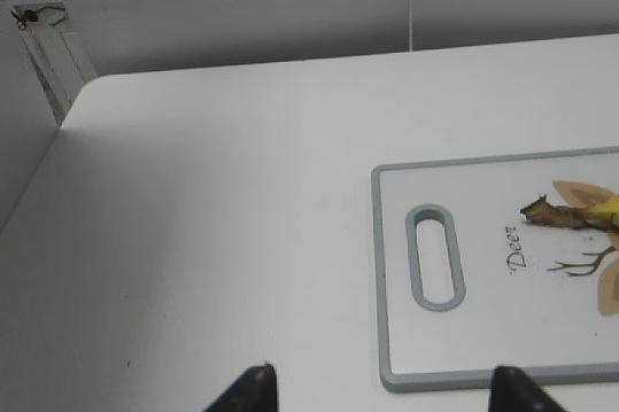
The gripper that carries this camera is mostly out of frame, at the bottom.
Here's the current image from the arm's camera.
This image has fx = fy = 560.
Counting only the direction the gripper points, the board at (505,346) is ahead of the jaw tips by 24 centimeters.
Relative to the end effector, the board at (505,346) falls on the right.
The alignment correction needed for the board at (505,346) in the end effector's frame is 9 centimeters right and 12 centimeters down.
